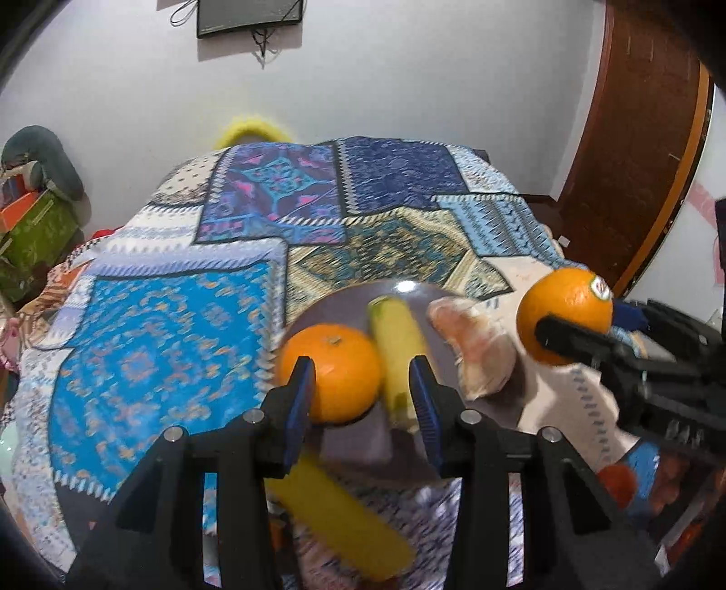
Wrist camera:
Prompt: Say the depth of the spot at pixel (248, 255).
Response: about 29.3 cm

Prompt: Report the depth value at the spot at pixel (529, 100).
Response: about 112.1 cm

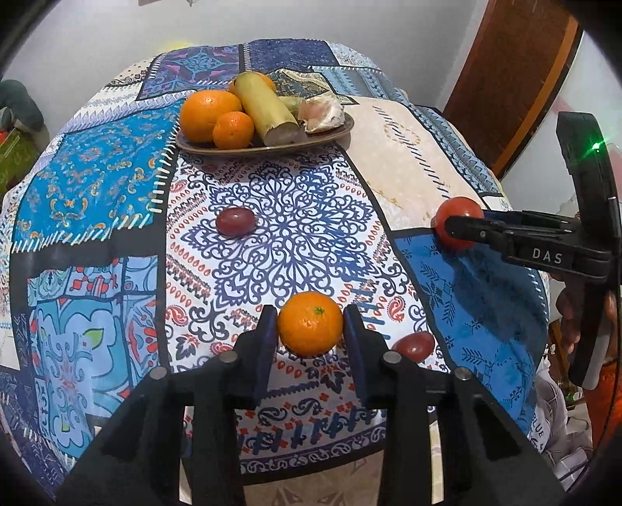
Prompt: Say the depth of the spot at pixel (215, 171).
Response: about 19.7 cm

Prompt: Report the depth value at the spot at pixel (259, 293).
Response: about 14.2 cm

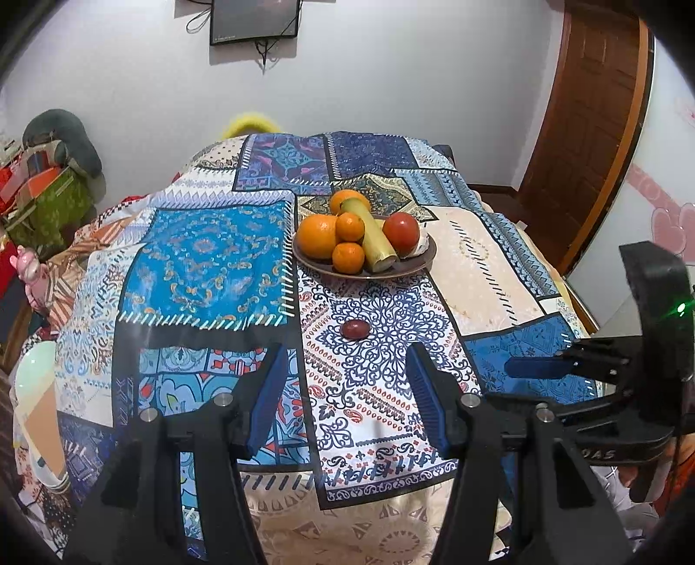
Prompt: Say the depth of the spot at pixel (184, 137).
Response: about 100.5 cm

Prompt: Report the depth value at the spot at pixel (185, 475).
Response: about 14.8 cm

